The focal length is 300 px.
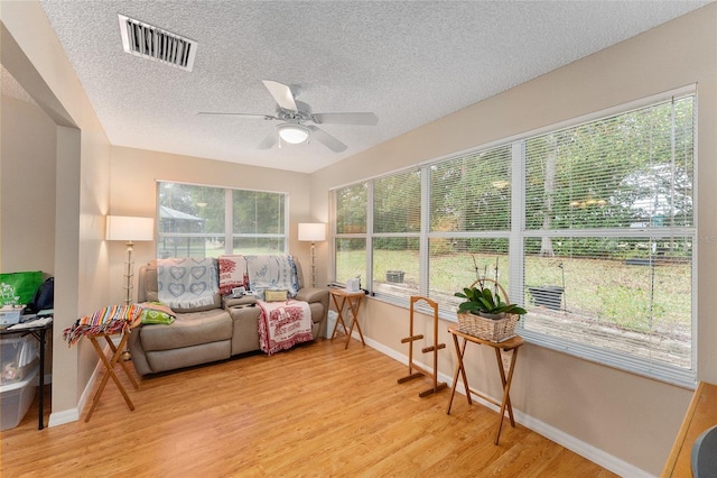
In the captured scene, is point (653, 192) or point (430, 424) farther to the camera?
point (430, 424)

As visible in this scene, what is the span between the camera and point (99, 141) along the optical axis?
2.95m

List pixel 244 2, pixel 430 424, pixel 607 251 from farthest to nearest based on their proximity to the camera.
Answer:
pixel 430 424
pixel 607 251
pixel 244 2

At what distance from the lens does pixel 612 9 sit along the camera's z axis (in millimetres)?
1546

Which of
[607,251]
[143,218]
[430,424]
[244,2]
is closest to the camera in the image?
[244,2]

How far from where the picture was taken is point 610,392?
179cm

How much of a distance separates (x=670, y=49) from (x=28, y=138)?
15.3 feet

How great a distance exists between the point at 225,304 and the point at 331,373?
1568mm

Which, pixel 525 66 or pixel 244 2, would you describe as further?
pixel 525 66

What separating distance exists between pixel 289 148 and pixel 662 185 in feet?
11.3

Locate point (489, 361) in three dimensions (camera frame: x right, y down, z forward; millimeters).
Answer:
(1070, 1006, 2459)

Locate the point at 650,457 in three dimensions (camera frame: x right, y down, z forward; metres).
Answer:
(1.59, 1.19, 1.64)

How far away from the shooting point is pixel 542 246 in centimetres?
218

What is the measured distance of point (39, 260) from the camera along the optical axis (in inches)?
104

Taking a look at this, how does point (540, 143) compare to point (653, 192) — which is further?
point (540, 143)

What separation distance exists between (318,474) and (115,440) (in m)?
1.43

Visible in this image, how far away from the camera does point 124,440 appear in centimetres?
202

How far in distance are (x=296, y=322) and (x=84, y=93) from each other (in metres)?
2.89

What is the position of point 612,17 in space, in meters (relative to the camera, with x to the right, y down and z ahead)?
(1.35, -1.18, 1.60)

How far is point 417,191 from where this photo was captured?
3.24 meters

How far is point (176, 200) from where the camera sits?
13.5ft

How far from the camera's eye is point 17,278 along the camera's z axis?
249 centimetres

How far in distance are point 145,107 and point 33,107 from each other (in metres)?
0.96
